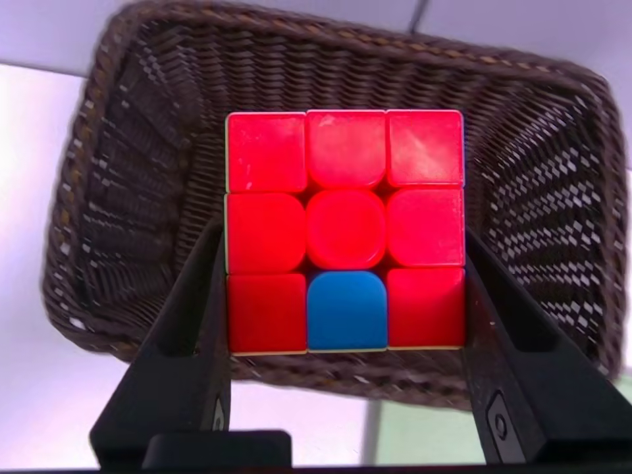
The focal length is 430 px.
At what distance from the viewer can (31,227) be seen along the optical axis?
31.4 centimetres

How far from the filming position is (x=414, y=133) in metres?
0.11

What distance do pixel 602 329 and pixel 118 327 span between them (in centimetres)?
24.3

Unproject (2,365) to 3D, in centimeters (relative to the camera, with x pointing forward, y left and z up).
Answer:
(28.8, 22.0, -9.0)

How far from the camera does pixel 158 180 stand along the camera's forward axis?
289mm

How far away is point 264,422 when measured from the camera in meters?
0.29

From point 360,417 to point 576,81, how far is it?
9.95 inches

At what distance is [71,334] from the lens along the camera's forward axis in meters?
0.20

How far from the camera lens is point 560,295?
249mm

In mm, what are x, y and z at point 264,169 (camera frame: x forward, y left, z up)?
(105, 13, 17)

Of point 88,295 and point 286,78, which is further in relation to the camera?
point 286,78

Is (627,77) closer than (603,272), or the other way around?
(603,272)

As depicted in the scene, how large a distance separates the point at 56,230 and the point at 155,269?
0.264 feet

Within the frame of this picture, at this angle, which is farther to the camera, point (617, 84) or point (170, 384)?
point (617, 84)

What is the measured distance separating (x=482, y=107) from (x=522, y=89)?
27 mm

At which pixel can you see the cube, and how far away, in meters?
(345, 152), 0.106 meters

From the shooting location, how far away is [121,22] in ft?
0.77

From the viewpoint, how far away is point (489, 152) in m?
0.32
